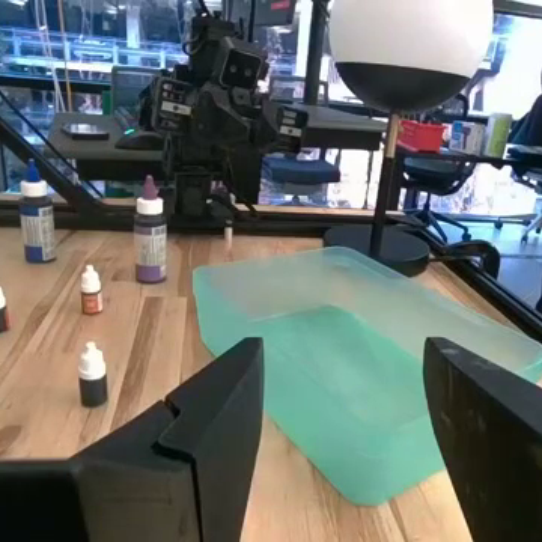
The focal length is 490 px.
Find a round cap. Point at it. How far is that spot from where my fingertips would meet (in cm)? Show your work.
Where the fingertips would meet: pixel (349, 357), depth ≈ 10.9 cm
Round cap: pixel (92, 369), depth ≈ 34.5 cm
Ahead = object depth - fingertip depth = 34.5 - 10.9 = 23.6 cm
Right of the fingertips ≈ -15.9 cm
Down from the fingertips ≈ 4.9 cm
Total distance = √(ahead² + right² + down²) = √(23.6² + (-15.9)² + 4.9²) = 28.9 cm
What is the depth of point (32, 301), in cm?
49.1
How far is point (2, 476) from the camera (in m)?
0.036
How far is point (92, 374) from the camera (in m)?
0.345
